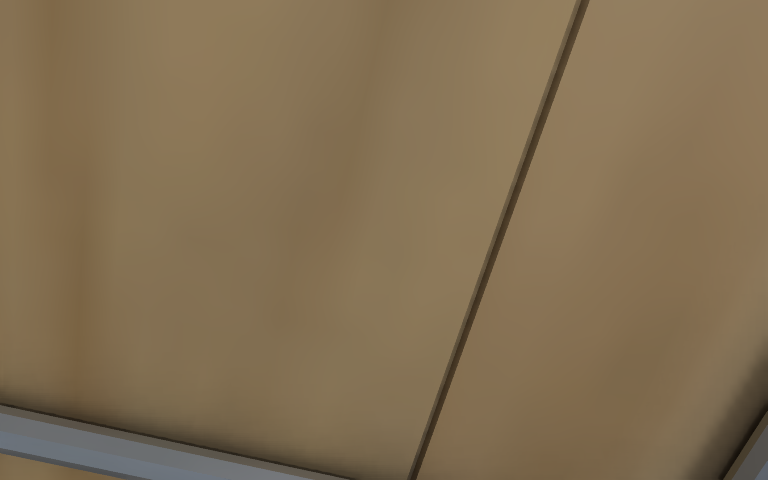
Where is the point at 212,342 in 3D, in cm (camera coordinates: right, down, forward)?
(-6.8, 4.1, 26.1)

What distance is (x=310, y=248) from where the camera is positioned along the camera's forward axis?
241mm

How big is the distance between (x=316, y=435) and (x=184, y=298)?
8.2 cm

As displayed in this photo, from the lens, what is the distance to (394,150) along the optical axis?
8.80 inches

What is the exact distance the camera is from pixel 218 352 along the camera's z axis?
10.35 inches

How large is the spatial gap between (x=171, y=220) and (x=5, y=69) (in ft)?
0.237

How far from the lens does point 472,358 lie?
0.259 metres

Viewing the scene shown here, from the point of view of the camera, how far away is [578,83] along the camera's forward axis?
0.693 feet

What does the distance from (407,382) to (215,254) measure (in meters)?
0.092

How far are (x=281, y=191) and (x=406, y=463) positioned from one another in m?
0.134

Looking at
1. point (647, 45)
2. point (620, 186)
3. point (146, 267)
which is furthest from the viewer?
point (146, 267)

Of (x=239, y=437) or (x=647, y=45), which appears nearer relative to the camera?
(x=647, y=45)

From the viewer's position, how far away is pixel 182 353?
26.4cm

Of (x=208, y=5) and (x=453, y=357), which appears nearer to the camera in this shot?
(x=208, y=5)

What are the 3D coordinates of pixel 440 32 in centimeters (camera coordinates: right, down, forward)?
(1.8, -6.5, 20.6)

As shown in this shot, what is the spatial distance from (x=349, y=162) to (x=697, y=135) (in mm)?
116

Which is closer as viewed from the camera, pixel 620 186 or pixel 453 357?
pixel 620 186

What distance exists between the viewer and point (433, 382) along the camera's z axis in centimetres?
26.5

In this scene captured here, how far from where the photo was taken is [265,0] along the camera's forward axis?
0.204 metres

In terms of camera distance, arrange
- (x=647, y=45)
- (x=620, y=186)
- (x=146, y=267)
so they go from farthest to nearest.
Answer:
(x=146, y=267), (x=620, y=186), (x=647, y=45)

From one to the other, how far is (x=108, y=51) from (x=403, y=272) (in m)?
0.125

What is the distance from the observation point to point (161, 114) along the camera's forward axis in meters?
0.221

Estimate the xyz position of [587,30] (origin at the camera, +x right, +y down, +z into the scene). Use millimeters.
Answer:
(63, -65, 204)
